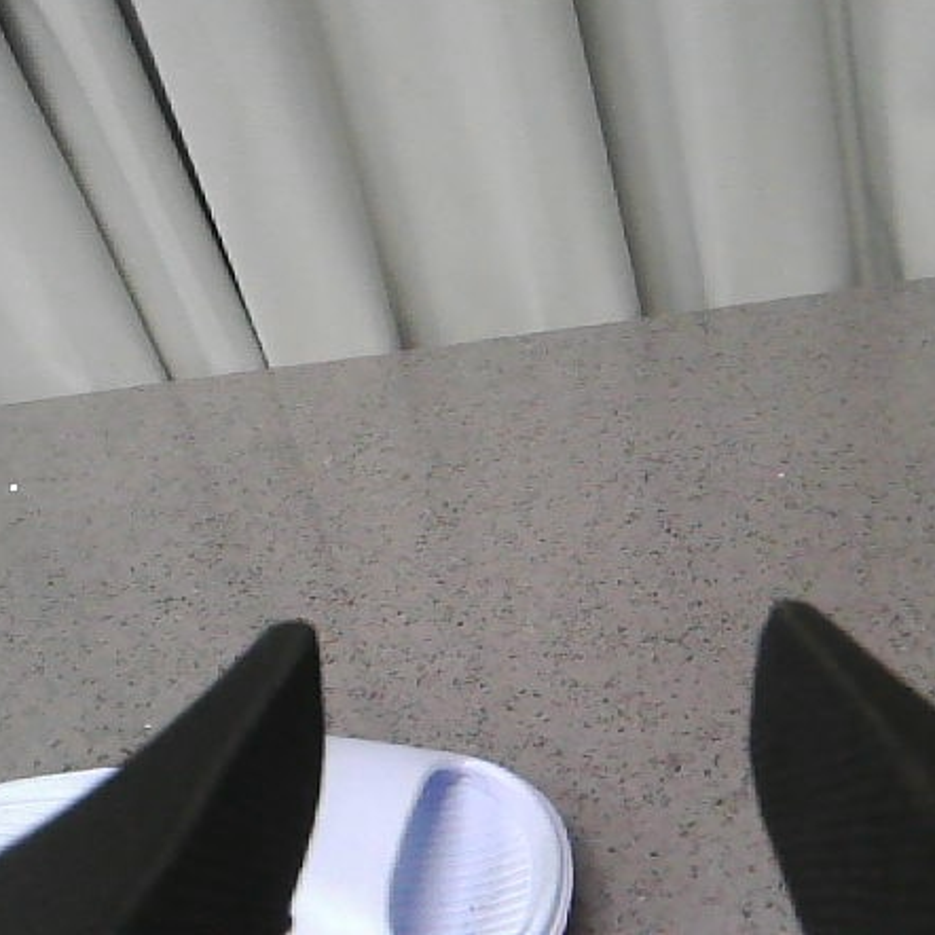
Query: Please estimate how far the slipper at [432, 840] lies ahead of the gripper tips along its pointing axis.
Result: roughly 0.168 meters
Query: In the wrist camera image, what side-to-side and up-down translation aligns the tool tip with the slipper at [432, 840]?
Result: left by 0.033 meters / down by 0.179 meters
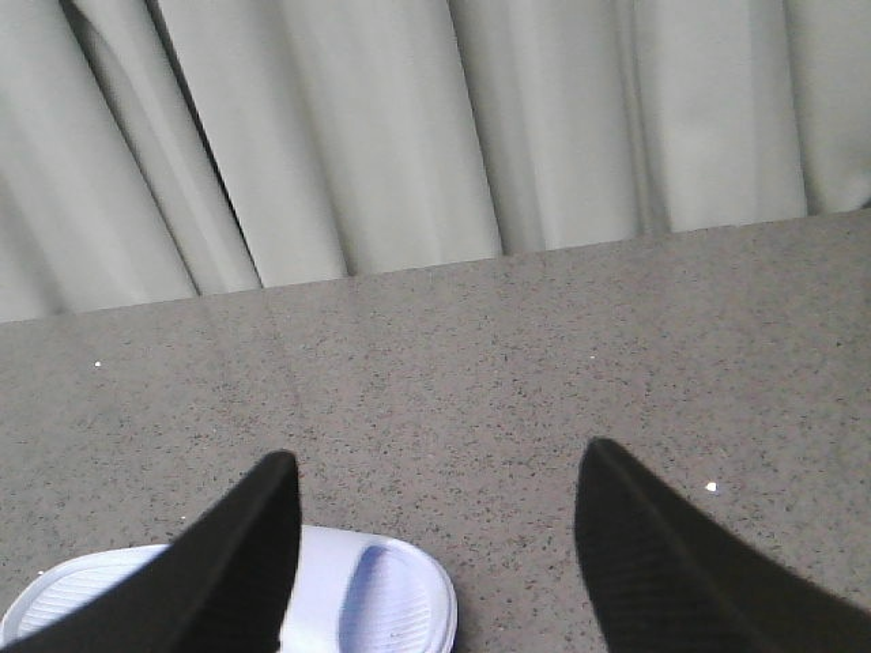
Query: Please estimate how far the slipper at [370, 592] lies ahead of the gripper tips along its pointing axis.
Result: roughly 0.169 meters
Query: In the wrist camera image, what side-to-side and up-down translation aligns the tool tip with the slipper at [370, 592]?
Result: left by 0.033 meters / down by 0.180 meters
